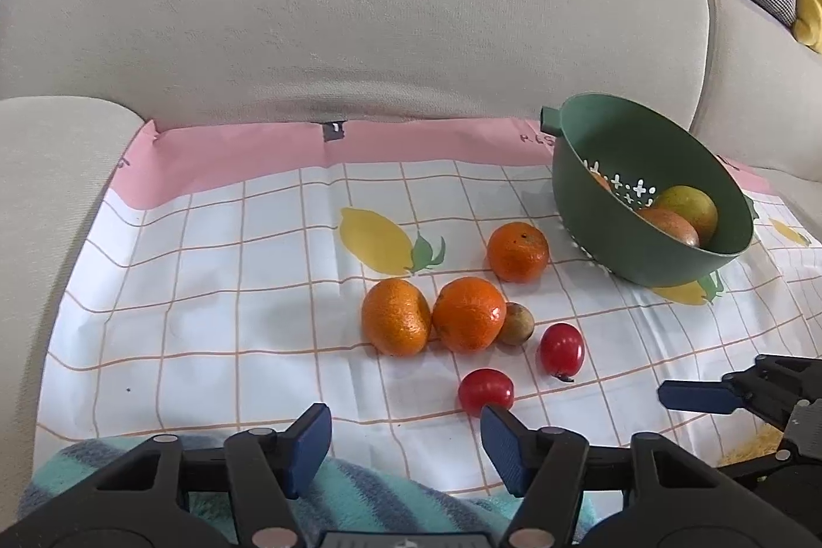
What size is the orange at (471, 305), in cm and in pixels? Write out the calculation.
True size ≈ 4.7 cm
Opposite edges: (456, 352), (481, 278)
Apparent size = sqrt((481 - 456)^2 + (352 - 278)^2) = 78 px
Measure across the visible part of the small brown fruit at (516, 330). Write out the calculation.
True size ≈ 2.6 cm
Opposite edges: (512, 345), (523, 306)
Apparent size = sqrt((523 - 512)^2 + (345 - 306)^2) = 41 px
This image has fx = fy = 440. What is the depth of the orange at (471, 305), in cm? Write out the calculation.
Distance = focal length * true size / apparent size = 440 * 4.7 / 78 = 26.5 cm
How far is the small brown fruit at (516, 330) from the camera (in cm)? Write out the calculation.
Distance = focal length * true size / apparent size = 440 * 2.6 / 41 = 27.9 cm
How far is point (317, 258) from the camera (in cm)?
29.9
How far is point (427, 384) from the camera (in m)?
0.266
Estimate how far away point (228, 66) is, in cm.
37.6
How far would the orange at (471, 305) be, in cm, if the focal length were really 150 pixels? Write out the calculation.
Distance = focal length * true size / apparent size = 150 * 4.7 / 78 = 9.0 cm
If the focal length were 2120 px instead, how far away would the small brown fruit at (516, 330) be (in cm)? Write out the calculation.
Distance = focal length * true size / apparent size = 2120 * 2.6 / 41 = 134.4 cm
